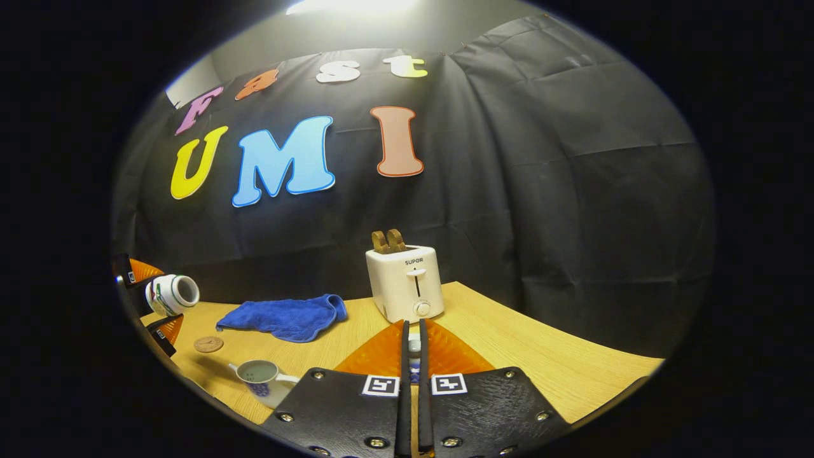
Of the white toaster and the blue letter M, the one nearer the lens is the white toaster.
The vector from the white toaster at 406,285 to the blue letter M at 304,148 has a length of 22.0 inches.
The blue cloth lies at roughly 14.9 inches from the camera.
